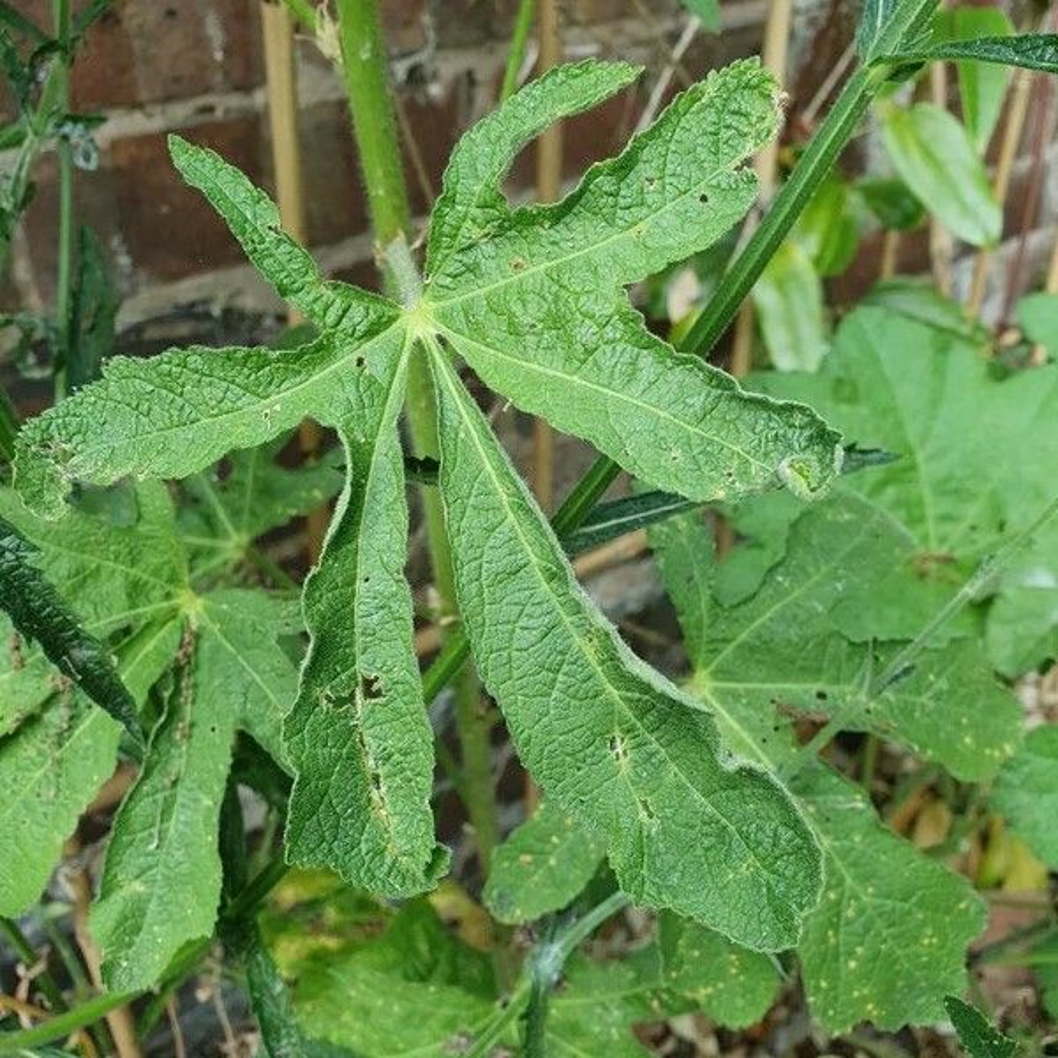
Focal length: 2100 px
[request] Which object has the greater depth, the point at column 461, row 503 or the point at column 186, row 847?
[reply] The point at column 186, row 847.
[request] I want to know how far the point at column 186, row 847 is from the palmate green leaf near column 531, row 372. (Unit: millimeters)
[reply] ~158 millimeters.
[request] Please tell me the depth of the palmate green leaf near column 531, row 372 as seen from the camera. (Unit: millimeters)
[reply] ~441 millimeters.
[request] What distance separates the point at column 461, row 503 from the point at column 119, row 540 (millimeters)?
[reply] ~127 millimeters.
[request] the camera and the point at column 119, row 540 more than 300 millimeters apart?
[reply] Yes.
[request] What's the camera depth reading for the point at column 697, row 723 (millimeters)?
[reply] ~428 millimeters.
